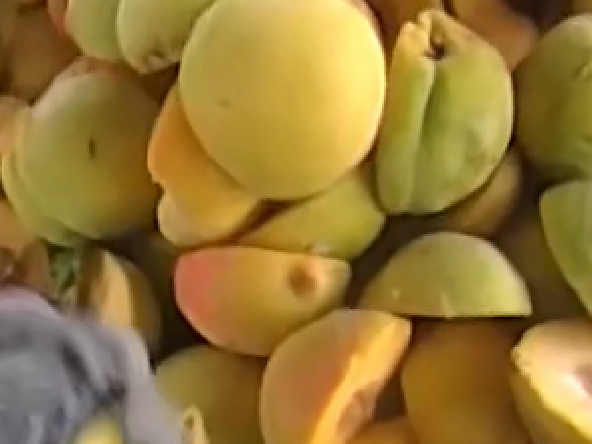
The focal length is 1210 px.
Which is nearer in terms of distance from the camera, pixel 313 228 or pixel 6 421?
pixel 6 421

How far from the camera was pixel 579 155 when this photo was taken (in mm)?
419

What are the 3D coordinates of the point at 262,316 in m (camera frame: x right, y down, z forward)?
(-0.011, 0.032, 0.410)

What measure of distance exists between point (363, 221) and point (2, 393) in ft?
0.56

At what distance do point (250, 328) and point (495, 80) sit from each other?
0.12m

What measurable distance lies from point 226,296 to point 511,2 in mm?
165

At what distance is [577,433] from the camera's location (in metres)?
0.37

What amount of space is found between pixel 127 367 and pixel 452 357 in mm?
138

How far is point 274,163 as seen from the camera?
0.39m

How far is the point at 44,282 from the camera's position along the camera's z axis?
0.46 metres

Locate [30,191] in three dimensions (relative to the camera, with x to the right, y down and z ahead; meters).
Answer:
(-0.094, -0.011, 0.435)

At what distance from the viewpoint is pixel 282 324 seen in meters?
0.41

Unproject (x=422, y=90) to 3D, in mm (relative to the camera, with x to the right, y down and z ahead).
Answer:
(41, -43, 395)

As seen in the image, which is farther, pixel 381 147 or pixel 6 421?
pixel 381 147

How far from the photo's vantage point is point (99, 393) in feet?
0.96

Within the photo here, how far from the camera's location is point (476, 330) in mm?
400

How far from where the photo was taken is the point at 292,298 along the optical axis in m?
0.40

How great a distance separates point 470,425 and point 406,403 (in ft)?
0.08

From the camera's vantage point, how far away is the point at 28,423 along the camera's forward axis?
11.00 inches
